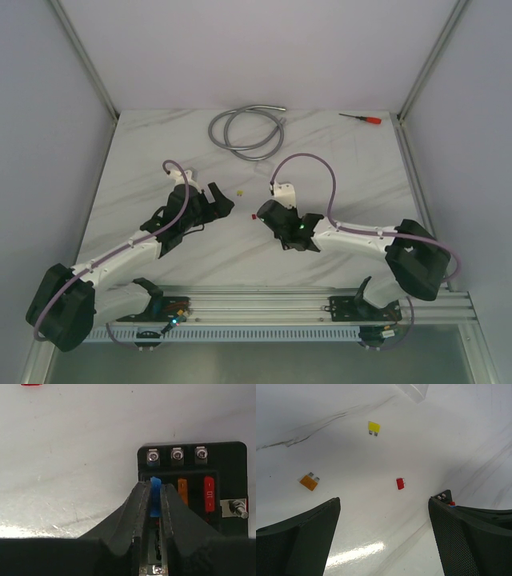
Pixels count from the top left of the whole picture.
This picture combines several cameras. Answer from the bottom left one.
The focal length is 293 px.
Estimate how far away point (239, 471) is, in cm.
19.0
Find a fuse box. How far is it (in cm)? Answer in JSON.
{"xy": [225, 469], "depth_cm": 18.9}
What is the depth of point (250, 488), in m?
0.196
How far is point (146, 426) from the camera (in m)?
0.188
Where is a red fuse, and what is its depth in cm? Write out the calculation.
Position in the image: (210, 493)
Edges: (209, 476), (209, 512)
Size in the image = 512 - 476 = 36 px
True size ≈ 2.1 cm
Depth = focal length * true size / size in the image = 293 * 2.1 / 36 = 17.1 cm
